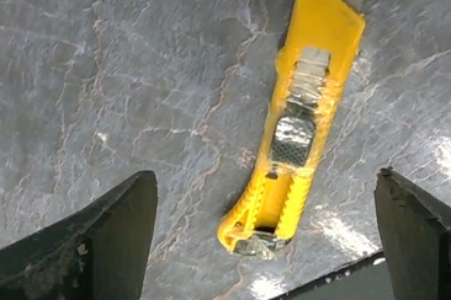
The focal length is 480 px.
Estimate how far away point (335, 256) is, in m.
0.228
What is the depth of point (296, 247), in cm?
22.8
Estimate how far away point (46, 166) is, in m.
0.216
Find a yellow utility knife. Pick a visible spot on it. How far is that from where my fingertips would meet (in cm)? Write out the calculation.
Where the fingertips would meet: pixel (265, 186), depth ~ 14.9 cm
Yellow utility knife: pixel (317, 55), depth ~ 15.4 cm
Ahead = object depth - fingertip depth = 15.4 - 14.9 = 0.5 cm
Right of the fingertips ~ 1.6 cm
Down from the fingertips ~ -4.1 cm
Straight-line distance = sqrt(ahead**2 + right**2 + down**2) = sqrt(0.5**2 + 1.6**2 + (-4.1)**2) = 4.4 cm
